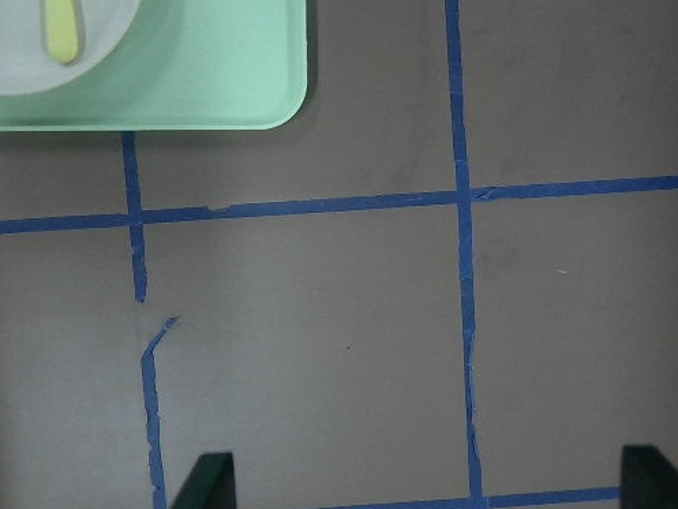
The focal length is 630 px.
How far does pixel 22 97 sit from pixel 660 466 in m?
0.478

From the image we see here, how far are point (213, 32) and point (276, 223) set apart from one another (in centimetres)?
14.5

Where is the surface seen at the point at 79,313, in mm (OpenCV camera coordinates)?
(-194, 44, 487)

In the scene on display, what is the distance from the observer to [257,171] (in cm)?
47.1

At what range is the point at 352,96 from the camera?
1.516ft

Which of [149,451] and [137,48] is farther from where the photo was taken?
[149,451]

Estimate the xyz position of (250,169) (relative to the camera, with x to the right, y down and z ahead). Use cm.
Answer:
(-6.5, -6.3, 47.1)

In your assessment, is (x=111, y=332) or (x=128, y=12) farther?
(x=111, y=332)

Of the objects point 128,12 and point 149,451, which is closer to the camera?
point 128,12

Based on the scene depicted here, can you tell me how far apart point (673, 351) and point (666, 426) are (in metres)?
0.059

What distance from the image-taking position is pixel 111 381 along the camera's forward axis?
492mm

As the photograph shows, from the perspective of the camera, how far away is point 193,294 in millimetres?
483

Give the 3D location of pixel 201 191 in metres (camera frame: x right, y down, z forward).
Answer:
(-0.102, -0.047, 0.474)

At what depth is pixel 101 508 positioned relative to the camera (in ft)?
1.651

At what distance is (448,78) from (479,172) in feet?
0.239

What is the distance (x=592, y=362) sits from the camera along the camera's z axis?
47.7cm

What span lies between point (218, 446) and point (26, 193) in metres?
0.238

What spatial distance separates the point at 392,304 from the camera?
478 millimetres

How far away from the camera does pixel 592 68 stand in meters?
0.453

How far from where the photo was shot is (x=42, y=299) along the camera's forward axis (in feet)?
1.598

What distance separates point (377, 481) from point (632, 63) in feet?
1.211
